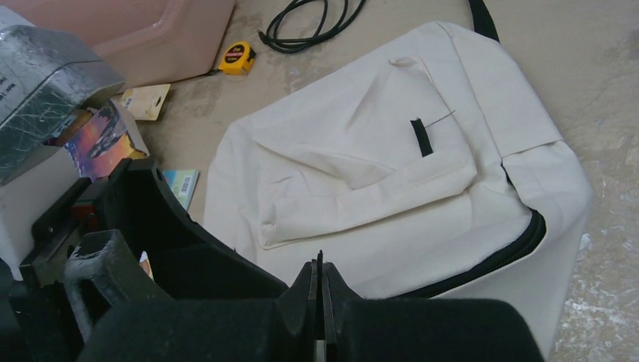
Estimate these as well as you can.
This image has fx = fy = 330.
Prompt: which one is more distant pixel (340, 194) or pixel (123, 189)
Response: pixel (340, 194)

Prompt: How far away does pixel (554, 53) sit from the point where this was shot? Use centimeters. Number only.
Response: 35

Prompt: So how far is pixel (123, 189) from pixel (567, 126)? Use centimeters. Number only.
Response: 37

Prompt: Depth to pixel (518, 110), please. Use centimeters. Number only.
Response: 28

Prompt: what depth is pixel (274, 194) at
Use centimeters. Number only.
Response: 37

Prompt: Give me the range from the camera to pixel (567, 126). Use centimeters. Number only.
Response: 31

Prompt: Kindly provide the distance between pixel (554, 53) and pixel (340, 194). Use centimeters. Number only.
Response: 27

